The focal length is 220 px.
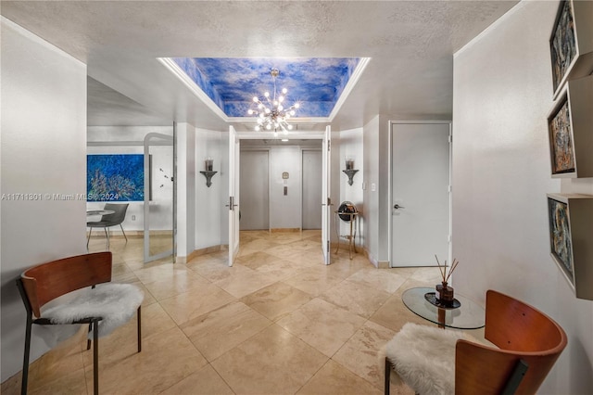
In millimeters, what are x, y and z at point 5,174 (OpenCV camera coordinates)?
(-1839, -143, 1390)

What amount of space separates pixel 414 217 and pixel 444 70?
2.08 meters

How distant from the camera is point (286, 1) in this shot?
1.27 meters

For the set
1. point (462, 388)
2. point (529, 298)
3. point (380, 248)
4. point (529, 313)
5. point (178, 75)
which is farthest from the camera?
point (380, 248)

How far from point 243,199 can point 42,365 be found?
15.7 feet

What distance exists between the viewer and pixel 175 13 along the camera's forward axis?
136 centimetres

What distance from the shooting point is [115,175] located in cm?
515

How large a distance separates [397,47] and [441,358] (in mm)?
2028

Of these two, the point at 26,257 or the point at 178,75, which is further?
the point at 178,75

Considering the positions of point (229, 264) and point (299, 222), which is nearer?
point (229, 264)

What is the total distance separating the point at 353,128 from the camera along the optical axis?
424 cm

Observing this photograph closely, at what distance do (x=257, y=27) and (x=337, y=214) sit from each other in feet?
11.3

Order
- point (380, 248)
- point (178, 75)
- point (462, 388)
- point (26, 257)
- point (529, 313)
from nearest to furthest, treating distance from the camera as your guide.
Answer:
1. point (462, 388)
2. point (529, 313)
3. point (26, 257)
4. point (178, 75)
5. point (380, 248)

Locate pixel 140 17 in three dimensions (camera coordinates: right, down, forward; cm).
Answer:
(-98, -113, 138)

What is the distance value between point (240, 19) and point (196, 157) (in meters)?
3.03

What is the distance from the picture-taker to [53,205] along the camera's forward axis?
5.45 feet

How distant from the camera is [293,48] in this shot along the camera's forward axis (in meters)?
1.72

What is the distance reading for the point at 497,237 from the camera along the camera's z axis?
4.59 feet

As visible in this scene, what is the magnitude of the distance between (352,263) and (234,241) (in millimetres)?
2070

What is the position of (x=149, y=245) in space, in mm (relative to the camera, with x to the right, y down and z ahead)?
(-2767, 899, 4148)

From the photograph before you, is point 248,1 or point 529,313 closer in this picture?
point 529,313

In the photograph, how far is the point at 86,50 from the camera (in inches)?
67.8

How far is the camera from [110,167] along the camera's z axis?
16.9ft
